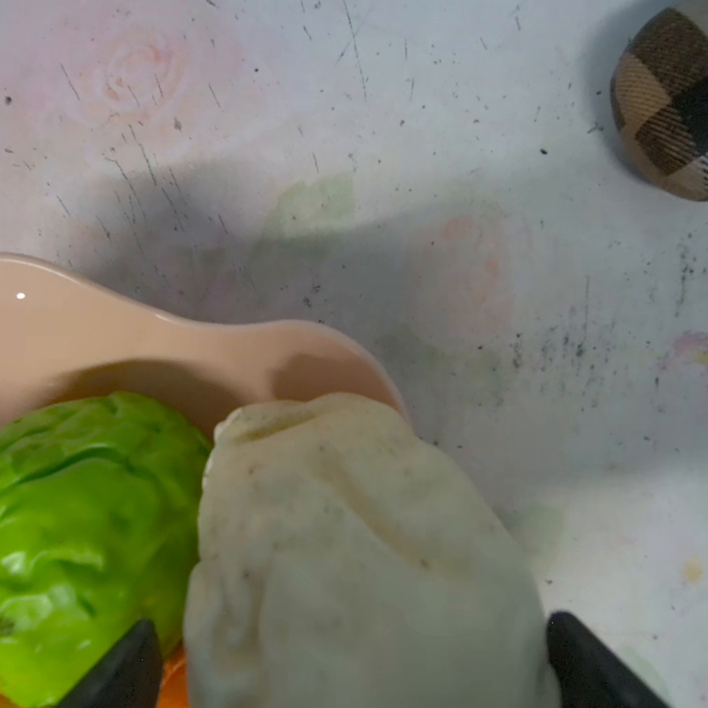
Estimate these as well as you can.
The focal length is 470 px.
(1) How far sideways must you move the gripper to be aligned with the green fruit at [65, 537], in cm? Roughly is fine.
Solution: Left 6 cm
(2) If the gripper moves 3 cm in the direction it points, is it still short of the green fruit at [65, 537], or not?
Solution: No
